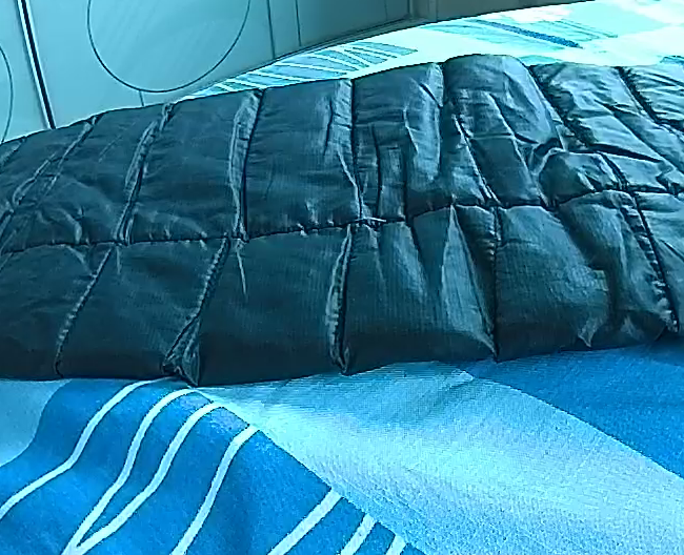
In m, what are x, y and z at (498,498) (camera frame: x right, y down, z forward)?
(0.027, 0.039, 0.106)

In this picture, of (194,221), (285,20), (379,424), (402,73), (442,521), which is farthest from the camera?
(285,20)

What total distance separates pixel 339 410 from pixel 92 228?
0.11 m

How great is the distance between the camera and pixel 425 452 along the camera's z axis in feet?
0.39

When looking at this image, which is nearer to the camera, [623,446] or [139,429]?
[623,446]

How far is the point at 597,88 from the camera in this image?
0.24m

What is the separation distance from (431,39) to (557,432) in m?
0.30

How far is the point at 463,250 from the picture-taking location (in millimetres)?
162

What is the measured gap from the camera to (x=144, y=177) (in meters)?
0.22

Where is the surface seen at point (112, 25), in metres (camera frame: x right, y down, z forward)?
(-0.631, -0.688, 1.555)

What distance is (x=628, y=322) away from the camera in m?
0.14

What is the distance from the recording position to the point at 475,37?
1.204 ft

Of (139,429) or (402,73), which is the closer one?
(139,429)

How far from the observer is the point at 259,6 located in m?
1.85

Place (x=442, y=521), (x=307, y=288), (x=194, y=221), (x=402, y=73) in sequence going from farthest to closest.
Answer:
(x=402, y=73), (x=194, y=221), (x=307, y=288), (x=442, y=521)

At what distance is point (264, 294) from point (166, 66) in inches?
68.47

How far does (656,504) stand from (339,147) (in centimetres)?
15.3

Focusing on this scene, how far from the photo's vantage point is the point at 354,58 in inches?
13.05

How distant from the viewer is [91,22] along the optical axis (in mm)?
1511

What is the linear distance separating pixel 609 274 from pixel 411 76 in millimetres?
143

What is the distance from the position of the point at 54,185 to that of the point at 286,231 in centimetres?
10.2

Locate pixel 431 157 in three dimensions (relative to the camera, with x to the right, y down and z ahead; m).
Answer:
(0.027, -0.038, 0.200)

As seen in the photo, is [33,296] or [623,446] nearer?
[623,446]
